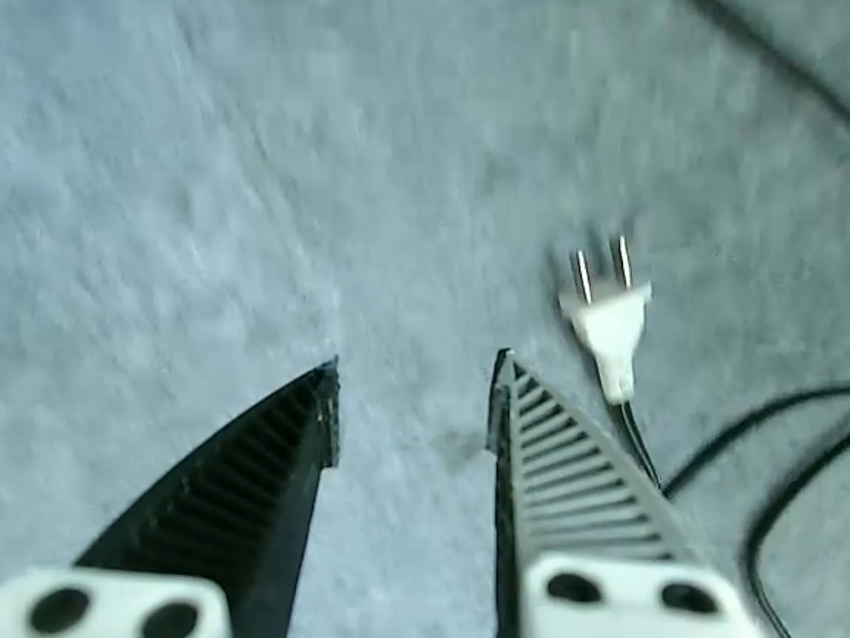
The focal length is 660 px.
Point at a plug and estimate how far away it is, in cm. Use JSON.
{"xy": [606, 310], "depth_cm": 18.7}
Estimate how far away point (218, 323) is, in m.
0.189
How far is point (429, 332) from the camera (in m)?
0.195
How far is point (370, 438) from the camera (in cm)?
20.7
